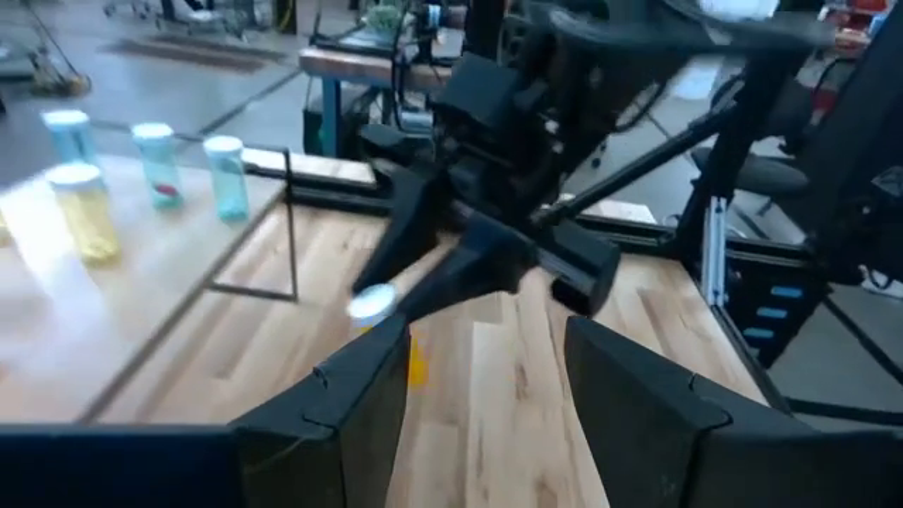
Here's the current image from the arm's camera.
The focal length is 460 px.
Prompt: left or right: gripper position relative to the white cap @ (71,177) in the image?
[A] right [B] left
Response: A

Prompt: Advancing 50 centimeters: do the gripper fingertips stop short of the bottle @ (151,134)?
[A] No [B] Yes
Response: A

Prompt: Which sideways direction is toward the bottle for the gripper, left or right?
[A] left [B] right
Response: A

